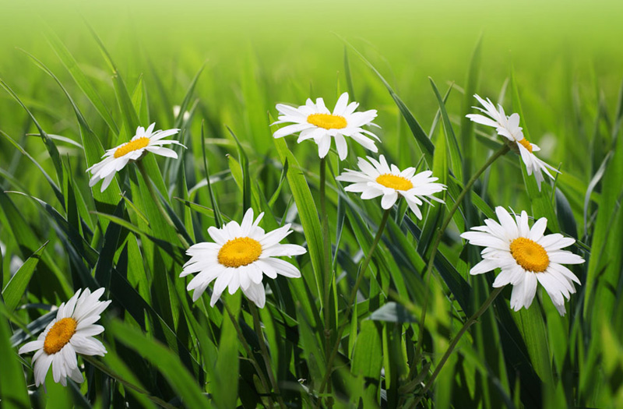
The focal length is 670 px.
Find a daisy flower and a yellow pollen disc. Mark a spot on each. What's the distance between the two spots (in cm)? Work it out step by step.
Daisy flower: pixel (525, 258), depth ≈ 27.0 cm
Yellow pollen disc: pixel (240, 252), depth ≈ 27.5 cm
Difference across the image ≈ 11.5 cm
Depth difference = 27.5 − 27.0 = 0.5 cm
Straight-line distance = √(difference across the image² + depth difference²) = √(11.5² + 0.5²) = 11.5 cm
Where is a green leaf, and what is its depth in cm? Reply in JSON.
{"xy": [304, 209], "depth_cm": 33.6}
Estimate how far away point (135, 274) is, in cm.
36.2
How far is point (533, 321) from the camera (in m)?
0.301
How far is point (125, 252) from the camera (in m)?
0.351
